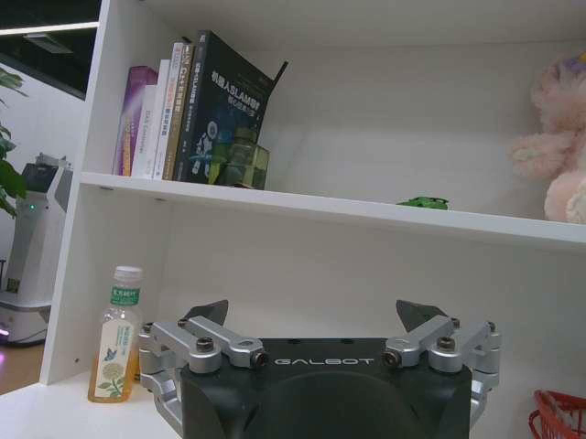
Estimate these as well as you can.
Input: I'd like the distance from the camera to pixel 226,283. Report lengths in cm. Roughly is fine.
Output: Roughly 74 centimeters
Input: Let me know whether pixel 146,291 is farther from the camera than 34 centimeters. (Y/N)
Output: Y
Input: Check whether pixel 16,104 lies at a greater depth than pixel 66,266. (Y/N)
Output: Y
